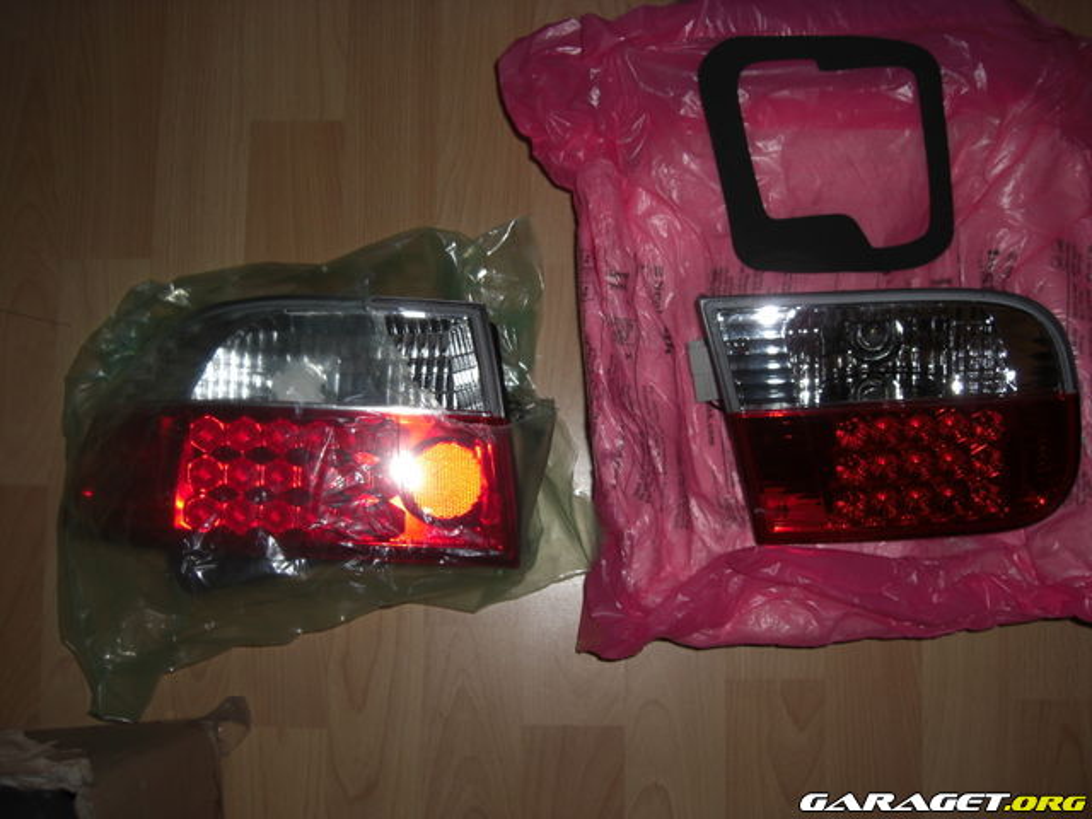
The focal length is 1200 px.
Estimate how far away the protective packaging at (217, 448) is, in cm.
75.6
